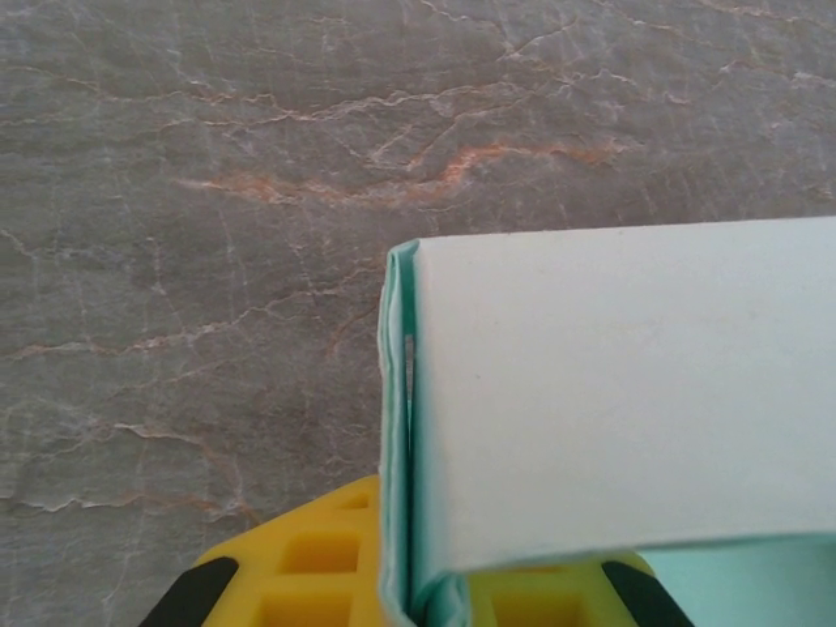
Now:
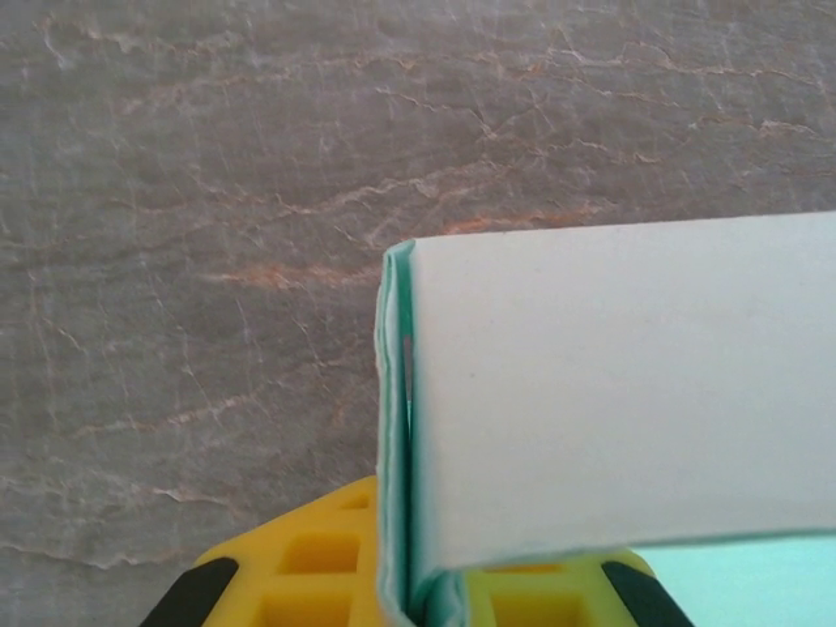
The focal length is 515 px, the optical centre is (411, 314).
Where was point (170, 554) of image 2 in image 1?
[132, 498]
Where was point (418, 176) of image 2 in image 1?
[432, 92]
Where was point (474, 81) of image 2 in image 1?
out of view
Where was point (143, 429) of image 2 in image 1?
[103, 353]
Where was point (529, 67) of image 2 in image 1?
out of view
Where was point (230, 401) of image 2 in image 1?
[208, 327]
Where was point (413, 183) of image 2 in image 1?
[426, 99]
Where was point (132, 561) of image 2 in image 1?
[87, 503]
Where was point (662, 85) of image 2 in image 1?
[697, 21]
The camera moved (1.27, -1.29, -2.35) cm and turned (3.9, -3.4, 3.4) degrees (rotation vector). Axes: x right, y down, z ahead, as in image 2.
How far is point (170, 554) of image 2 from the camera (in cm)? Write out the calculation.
In image 1: (132, 498)
Lens distortion: small
Corrected for the turn = (132, 498) rotated by (-3.9, 3.4, -3.4) degrees = (176, 548)
Shift in x = 176 - 170 = 6 px, too small to triangulate
Depth by eye ≈ 16.6 cm
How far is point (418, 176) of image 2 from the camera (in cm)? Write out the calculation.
In image 1: (432, 92)
Lens distortion: small
Corrected for the turn = (432, 92) rotated by (-3.9, 3.4, -3.4) degrees = (450, 130)
Shift in y = 130 - 176 = -46 px
Pixels from centre = 130 - 314 = -184 px
Depth = (focal length * move down - pixels from centre * move ahead) / shift = (515 * (-1.29) - (-184) * (-2.35)) / (-46) = (-664.35 - 432.4) / (-46) = -1096.75 / (-46) = 23.8 cm
